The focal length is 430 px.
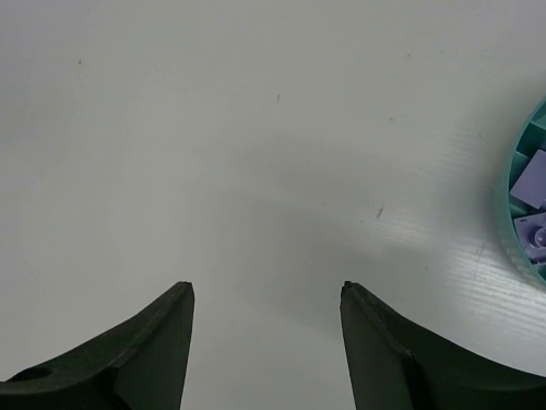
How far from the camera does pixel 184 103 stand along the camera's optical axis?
16.44 inches

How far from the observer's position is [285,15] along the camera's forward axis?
38.8 centimetres

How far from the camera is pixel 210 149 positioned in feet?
1.324

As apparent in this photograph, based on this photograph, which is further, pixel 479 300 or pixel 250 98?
pixel 250 98

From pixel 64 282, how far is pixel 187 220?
0.538 feet

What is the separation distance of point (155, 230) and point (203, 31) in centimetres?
19.5

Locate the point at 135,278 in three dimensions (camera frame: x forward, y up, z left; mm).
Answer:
(422, -73, 136)

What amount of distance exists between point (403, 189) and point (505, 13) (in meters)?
0.149

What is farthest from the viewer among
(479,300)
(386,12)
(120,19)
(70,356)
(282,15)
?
(120,19)

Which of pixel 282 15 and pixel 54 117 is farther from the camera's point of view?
pixel 54 117

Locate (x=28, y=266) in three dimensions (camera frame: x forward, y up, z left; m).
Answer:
(0.473, -0.068, 0.272)

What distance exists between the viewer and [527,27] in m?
0.319

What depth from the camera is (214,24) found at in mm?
412

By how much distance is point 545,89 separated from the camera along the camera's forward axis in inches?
12.26

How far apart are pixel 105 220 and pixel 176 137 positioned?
11.5 cm

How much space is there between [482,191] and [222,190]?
0.711 feet

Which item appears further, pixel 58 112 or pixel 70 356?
pixel 58 112

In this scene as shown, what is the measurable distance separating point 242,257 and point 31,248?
259 mm

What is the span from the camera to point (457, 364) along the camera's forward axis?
0.248 ft

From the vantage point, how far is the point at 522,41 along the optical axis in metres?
0.319

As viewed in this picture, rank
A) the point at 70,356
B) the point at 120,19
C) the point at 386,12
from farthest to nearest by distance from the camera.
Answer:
the point at 120,19, the point at 386,12, the point at 70,356

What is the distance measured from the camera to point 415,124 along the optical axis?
0.341m

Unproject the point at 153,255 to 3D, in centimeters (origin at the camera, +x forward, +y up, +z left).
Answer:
(41.7, -4.9, 11.7)
